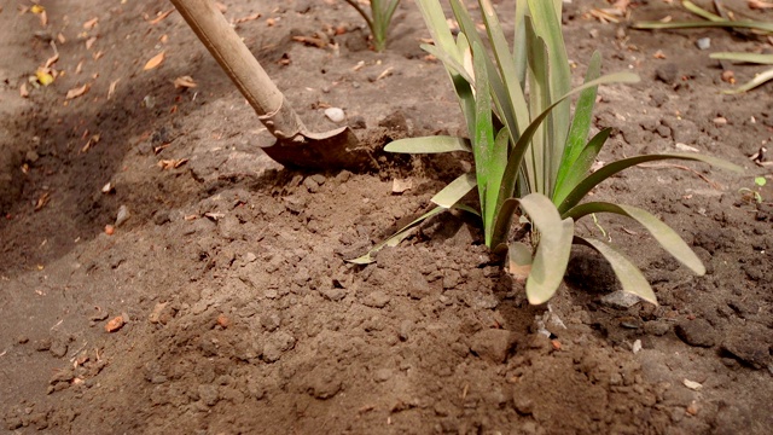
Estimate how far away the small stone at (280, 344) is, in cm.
155.1
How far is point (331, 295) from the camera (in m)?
1.64
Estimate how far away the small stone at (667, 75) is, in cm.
251.8
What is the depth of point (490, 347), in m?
1.43
